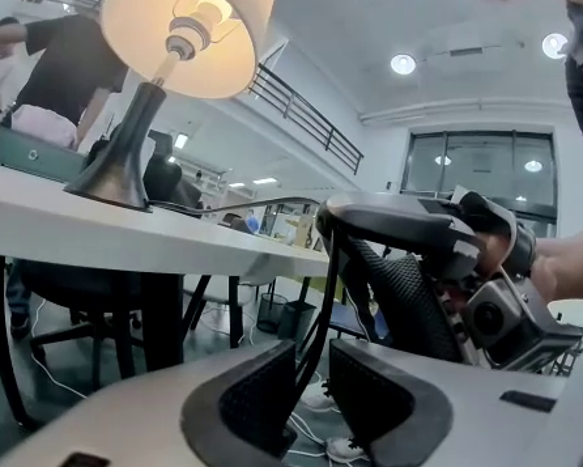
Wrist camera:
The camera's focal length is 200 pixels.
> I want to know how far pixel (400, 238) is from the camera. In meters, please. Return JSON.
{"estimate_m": 0.10}
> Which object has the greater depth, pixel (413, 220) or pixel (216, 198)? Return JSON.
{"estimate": "pixel (216, 198)"}
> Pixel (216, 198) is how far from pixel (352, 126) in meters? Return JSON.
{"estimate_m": 4.02}
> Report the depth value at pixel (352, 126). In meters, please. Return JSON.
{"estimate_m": 4.84}
